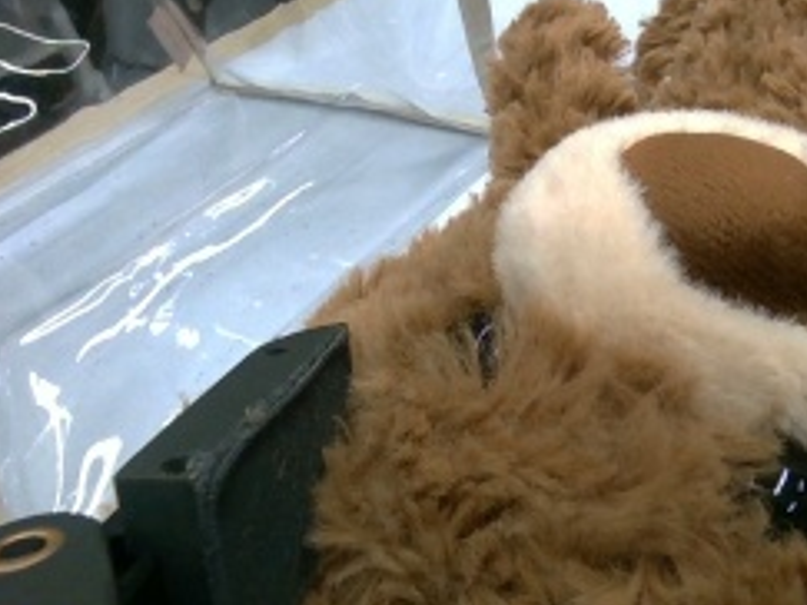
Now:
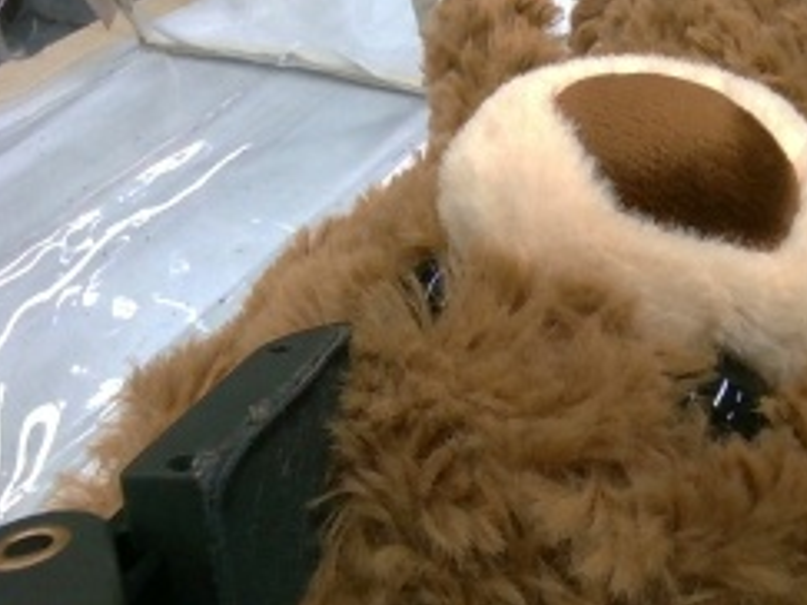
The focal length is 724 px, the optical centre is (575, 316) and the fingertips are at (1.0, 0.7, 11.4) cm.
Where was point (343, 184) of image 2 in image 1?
[399, 221]
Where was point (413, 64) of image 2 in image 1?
[470, 103]
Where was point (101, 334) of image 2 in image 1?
[163, 367]
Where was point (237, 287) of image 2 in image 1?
[292, 323]
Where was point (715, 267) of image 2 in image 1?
[784, 350]
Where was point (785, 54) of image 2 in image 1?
out of view
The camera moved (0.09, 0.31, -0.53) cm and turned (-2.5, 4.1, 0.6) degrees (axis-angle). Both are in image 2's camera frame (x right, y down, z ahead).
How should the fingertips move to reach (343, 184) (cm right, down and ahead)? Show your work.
Same point in image 1: (399, 221)
Lens distortion: small
Corrected for the turn = (399, 221) rotated by (2.5, -4.1, -0.6) degrees = (340, 189)
Disparity in y = 189 - 184 = 5 px, too small to triangulate
Depth ~ 29.0 cm
Right of the camera = (x - centre x) * depth / focal length = (343 - 575) * 29.0 / 724 = -9.3 cm
Down from the camera = (y - centre y) * depth / focal length = (184 - 316) * 29.0 / 724 = -5.3 cm
From the fingertips = (right, down, depth) - fingertips = (-9.3, -5.3, 29.0) - (1.0, 0.7, 11.4) = (-10.3, -6.0, 17.6) cm
Between the fingers? no
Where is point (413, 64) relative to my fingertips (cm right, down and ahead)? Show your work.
Same point in image 1: (470, 103)
Lens distortion: small
Corrected for the turn = (470, 103) rotated by (2.5, -4.1, -0.6) degrees = (412, 67)
Disparity in y = 67 - 64 = 3 px, too small to triangulate
Depth ~ 33.1 cm
Right of the camera = (x - centre x) * depth / focal length = (413 - 575) * 33.1 / 724 = -7.4 cm
Down from the camera = (y - centre y) * depth / focal length = (64 - 316) * 33.1 / 724 = -11.5 cm
From the fingertips = (right, down, depth) - fingertips = (-7.4, -11.5, 33.1) - (1.0, 0.7, 11.4) = (-8.4, -12.2, 21.7) cm
Between the fingers? no
